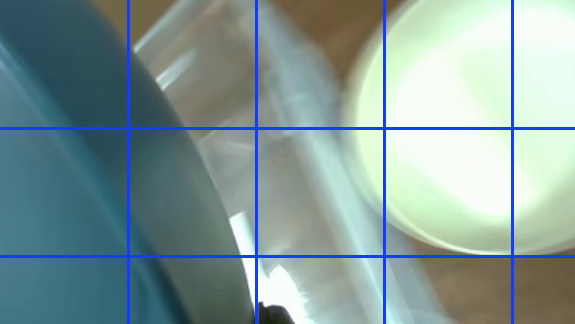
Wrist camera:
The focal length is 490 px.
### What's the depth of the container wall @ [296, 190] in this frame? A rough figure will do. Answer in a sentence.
The distance from the camera to the container wall @ [296, 190] comes out to 44 cm.

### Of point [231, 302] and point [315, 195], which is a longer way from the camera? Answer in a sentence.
Of point [231, 302] and point [315, 195], the one with the larger depth is point [315, 195].

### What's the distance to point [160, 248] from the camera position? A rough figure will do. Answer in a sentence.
The camera is separated from point [160, 248] by 6 cm.

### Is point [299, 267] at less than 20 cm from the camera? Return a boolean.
False

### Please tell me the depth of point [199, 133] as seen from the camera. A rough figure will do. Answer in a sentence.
The camera is separated from point [199, 133] by 51 cm.

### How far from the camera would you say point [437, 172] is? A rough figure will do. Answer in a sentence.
By my estimate, point [437, 172] is 36 cm from the camera.

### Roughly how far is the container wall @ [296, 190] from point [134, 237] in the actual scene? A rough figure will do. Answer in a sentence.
distance from the container wall @ [296, 190] to point [134, 237] is roughly 39 cm

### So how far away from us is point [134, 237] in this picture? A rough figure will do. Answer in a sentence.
Point [134, 237] is at a depth of 6 cm.

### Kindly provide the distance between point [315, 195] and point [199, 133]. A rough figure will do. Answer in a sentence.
The direct distance between point [315, 195] and point [199, 133] works out to 16 cm.

